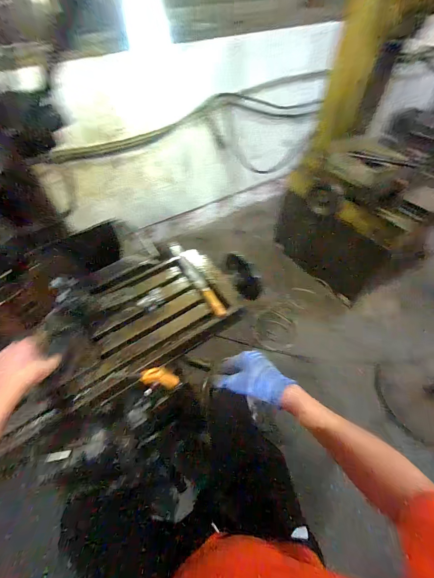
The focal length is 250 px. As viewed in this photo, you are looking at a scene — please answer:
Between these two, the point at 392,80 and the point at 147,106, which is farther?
the point at 147,106

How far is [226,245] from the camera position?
207.7 cm

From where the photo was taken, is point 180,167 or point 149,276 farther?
point 180,167

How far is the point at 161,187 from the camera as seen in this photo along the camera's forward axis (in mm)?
1742

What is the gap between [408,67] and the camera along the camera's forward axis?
1095 mm

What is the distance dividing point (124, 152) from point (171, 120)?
36.5 centimetres

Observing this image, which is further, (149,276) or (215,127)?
(215,127)

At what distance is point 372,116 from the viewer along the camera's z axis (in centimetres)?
125.2

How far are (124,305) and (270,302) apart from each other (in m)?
1.087

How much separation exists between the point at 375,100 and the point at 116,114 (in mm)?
1288

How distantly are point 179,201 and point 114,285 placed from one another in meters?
1.412

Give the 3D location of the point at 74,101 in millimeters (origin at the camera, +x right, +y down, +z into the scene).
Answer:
(-625, -823, 1095)

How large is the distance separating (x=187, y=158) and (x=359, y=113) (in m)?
1.030

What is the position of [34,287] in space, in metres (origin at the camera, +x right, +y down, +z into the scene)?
(-0.310, -0.003, 0.418)

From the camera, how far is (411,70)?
1.090m

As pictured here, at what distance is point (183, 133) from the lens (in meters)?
1.628

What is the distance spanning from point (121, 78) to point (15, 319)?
1372mm

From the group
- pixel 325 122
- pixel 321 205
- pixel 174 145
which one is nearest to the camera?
pixel 321 205

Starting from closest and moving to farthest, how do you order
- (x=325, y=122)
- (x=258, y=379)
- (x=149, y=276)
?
(x=258, y=379)
(x=149, y=276)
(x=325, y=122)

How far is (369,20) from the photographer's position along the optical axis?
104.4 cm

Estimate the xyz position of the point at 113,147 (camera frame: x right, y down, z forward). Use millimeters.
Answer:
(-578, -787, 1391)

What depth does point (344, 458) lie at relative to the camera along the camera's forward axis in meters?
0.336

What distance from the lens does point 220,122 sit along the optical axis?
1.664 meters
